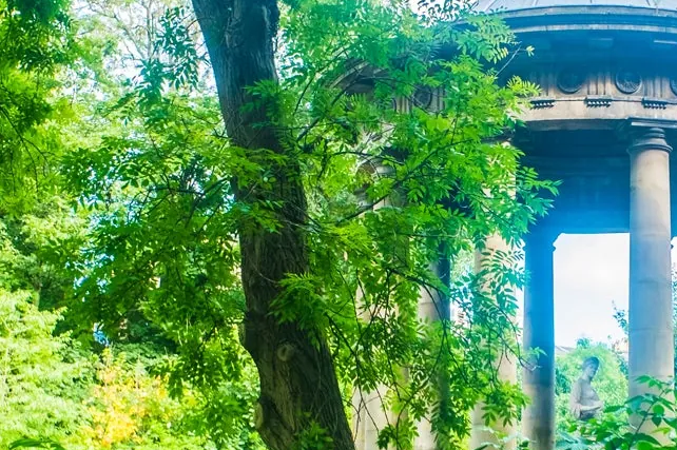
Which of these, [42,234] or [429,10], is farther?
[42,234]

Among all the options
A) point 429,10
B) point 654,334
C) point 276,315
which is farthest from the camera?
point 654,334

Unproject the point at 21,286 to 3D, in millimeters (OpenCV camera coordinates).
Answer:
(-6280, 1280, 25905)

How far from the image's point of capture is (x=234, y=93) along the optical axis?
919 cm

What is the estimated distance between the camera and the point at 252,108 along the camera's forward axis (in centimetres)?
871

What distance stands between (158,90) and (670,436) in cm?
472

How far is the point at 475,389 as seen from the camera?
984 centimetres

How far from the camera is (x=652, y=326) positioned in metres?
19.9

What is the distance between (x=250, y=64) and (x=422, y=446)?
1379 cm

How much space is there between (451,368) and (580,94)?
12.2 meters

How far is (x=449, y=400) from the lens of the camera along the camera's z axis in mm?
9829

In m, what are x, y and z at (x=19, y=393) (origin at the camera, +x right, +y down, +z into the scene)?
(-5.38, 2.90, 21.78)

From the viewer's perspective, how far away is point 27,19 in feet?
32.4

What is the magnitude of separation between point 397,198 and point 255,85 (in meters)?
4.45

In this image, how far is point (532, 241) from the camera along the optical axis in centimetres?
2539

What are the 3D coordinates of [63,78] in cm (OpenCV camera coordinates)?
(-519, -275, 2518)

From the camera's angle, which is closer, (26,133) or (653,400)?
(653,400)

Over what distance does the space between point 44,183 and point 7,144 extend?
1.55 ft

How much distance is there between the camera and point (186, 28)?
10.1 meters

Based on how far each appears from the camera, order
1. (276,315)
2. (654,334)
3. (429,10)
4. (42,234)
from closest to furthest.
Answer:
(276,315)
(429,10)
(654,334)
(42,234)

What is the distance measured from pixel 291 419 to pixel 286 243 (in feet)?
4.11

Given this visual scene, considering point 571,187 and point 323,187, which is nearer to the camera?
point 323,187

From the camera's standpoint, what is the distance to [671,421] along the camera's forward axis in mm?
8874
